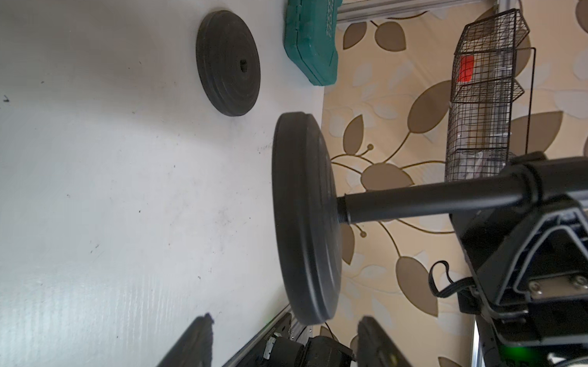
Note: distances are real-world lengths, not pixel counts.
Distance of the spot at pixel (52, 104) relative to the spot at pixel (472, 47)? -> Best guess: 718 mm.
Can you see whether the spot at pixel (462, 296) or the spot at pixel (472, 47) is farther from the camera? -> The spot at pixel (472, 47) is the farther one.
What distance separates the spot at pixel (435, 13) from the camera? -> The depth is 685 mm.
